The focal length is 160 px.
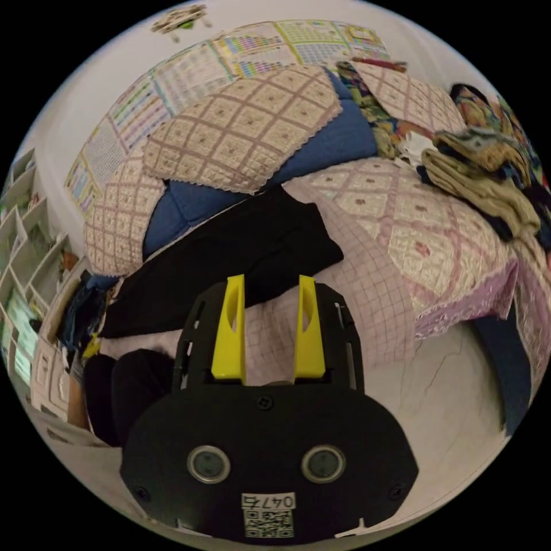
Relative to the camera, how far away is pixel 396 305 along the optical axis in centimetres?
26.6

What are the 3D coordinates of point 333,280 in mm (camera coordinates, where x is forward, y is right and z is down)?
(319, 114, 4)

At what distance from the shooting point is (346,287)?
0.992 feet

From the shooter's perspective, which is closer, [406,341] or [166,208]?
[406,341]

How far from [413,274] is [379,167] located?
2.274 ft

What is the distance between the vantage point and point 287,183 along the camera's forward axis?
2.459ft

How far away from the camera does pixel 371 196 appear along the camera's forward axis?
0.487 m

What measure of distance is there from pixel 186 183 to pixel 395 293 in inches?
42.06

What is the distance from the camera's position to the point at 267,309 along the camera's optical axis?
33.6 centimetres

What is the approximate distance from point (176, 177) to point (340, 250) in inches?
39.93

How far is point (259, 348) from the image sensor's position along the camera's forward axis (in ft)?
1.030

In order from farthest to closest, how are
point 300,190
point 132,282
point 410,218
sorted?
point 132,282 → point 300,190 → point 410,218

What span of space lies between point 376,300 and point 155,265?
1.026 metres

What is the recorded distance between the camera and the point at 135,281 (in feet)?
2.563

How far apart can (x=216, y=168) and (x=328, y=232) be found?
0.714m

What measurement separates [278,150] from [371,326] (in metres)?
0.847

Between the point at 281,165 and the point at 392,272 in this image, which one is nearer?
the point at 392,272

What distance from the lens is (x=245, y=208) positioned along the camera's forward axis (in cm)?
71.7

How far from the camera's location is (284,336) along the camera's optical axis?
30.6 centimetres

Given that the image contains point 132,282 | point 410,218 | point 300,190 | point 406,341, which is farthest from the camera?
point 132,282

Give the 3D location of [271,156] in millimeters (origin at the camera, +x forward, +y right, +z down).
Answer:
(677, -33, -612)

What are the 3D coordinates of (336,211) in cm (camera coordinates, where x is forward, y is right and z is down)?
(43.3, 17.0, -19.8)

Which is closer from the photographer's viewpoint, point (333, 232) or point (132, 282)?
point (333, 232)
